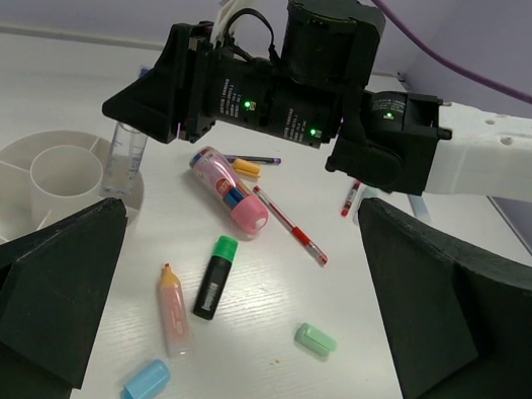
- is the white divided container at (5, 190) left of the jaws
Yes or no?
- yes
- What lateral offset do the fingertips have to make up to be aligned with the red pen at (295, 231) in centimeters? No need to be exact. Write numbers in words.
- right by six centimetres
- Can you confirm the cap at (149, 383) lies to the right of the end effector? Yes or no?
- no
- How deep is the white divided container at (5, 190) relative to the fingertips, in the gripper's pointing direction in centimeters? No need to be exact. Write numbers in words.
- fourteen centimetres
